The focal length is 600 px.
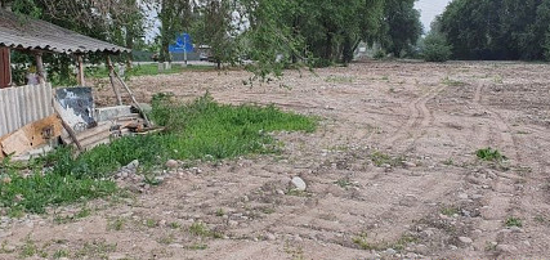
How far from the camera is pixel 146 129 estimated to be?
1116cm

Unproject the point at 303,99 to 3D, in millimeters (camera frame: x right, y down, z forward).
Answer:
(838, -911, 18117)

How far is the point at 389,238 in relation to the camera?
5.24 m

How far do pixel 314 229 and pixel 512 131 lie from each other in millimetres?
7591

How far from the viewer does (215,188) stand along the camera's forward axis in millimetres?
6932

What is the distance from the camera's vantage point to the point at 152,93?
20680 millimetres

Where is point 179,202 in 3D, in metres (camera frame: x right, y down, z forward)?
(-1.00, 0.76, 6.31)

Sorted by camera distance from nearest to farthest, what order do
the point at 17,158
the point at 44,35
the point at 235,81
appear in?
the point at 17,158
the point at 44,35
the point at 235,81

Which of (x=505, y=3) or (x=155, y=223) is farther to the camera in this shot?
(x=505, y=3)

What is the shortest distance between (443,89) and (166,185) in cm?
1688

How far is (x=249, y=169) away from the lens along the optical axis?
7.99 m

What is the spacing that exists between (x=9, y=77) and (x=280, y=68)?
5572 mm

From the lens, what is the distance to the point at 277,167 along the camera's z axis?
8085 millimetres

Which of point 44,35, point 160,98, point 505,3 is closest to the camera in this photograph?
point 44,35

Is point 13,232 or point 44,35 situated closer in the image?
point 13,232

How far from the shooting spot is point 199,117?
12.7 metres

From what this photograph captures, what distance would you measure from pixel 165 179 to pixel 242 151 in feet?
6.66

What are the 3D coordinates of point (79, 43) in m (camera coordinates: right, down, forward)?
(-3.51, -1.56, 10.55)

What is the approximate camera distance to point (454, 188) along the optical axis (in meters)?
7.10

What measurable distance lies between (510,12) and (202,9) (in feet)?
163

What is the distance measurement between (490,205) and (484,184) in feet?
3.23

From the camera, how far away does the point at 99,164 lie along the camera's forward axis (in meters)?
7.89

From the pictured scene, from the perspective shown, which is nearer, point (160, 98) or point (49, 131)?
point (49, 131)
